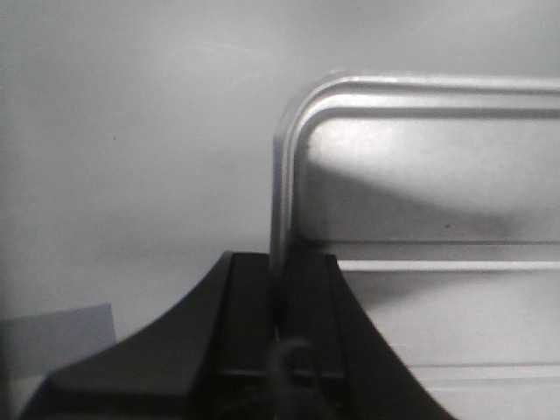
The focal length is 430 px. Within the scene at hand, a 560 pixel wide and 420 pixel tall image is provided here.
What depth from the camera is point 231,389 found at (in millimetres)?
75

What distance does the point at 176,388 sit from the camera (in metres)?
0.06

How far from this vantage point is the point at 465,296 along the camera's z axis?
0.15 metres

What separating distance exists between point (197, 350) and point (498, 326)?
135 millimetres

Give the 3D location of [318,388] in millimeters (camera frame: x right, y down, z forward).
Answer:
(8, 32, 70)

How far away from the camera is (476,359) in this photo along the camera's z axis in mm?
165

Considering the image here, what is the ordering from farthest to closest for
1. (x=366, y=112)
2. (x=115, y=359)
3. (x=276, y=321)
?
(x=366, y=112) → (x=276, y=321) → (x=115, y=359)

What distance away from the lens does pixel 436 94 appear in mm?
124

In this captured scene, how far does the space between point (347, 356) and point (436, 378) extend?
0.11m

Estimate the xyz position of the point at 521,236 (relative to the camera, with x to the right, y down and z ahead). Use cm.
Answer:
(8.5, 1.6, 14.7)

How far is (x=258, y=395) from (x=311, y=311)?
2.2 cm

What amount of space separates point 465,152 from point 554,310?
75 millimetres

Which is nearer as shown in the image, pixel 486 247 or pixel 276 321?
pixel 276 321

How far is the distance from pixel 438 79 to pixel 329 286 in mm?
64

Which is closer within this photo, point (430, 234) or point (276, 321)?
point (276, 321)

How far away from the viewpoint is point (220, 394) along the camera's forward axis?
7.4 centimetres

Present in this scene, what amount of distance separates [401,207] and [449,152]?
23mm

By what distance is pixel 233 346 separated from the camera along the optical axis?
0.08 meters

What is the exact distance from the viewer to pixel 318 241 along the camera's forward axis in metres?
0.14

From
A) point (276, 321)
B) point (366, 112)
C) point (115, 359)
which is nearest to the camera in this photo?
point (115, 359)

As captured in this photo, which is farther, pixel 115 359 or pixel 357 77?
pixel 357 77

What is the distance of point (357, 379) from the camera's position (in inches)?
2.76

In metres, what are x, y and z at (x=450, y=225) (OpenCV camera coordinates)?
(0.060, 0.011, 0.144)
